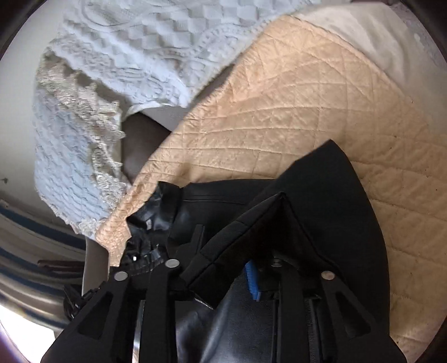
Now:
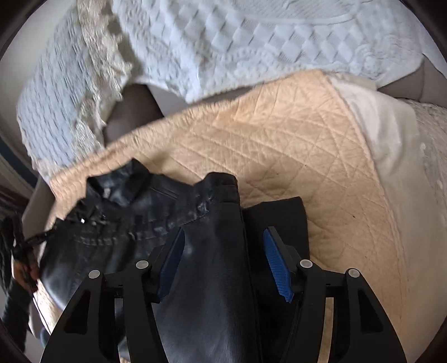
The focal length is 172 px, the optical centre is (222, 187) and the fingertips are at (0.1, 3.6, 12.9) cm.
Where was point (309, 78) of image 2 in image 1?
[279, 26]
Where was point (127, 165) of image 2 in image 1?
[156, 190]
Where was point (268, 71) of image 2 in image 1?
[239, 40]
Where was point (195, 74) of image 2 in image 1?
[176, 78]
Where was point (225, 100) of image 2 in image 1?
[217, 88]
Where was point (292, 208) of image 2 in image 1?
[328, 155]
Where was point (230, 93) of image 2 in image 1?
[217, 79]
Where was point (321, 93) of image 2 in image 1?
[297, 33]
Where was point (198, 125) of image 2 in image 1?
[205, 123]
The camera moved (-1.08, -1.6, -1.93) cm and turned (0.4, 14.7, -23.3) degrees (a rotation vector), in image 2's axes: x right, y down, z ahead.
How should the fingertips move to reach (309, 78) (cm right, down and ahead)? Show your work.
Match in image 1: (279, 26)
Lens distortion: too large to triangulate
Estimated depth ≈ 18.8 cm
Right of the camera ≈ 12.6 cm
Down from the camera ≈ -15.8 cm
From the fingertips = (right, down, depth) − fingertips = (12.6, -15.8, 18.8) − (0.1, 3.6, 12.9) = (12.5, -19.4, 5.9) cm
Between the fingers? no
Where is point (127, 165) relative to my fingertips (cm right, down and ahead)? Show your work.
Match in image 1: (156, 190)
Lens distortion: too large to triangulate
Estimated depth ≈ 29.8 cm
Right of the camera ≈ -18.7 cm
Down from the camera ≈ -4.2 cm
From the fingertips = (right, down, depth) − fingertips = (-18.7, -4.2, 29.8) − (0.1, 3.6, 12.9) = (-18.8, -7.8, 16.9) cm
Between the fingers? no
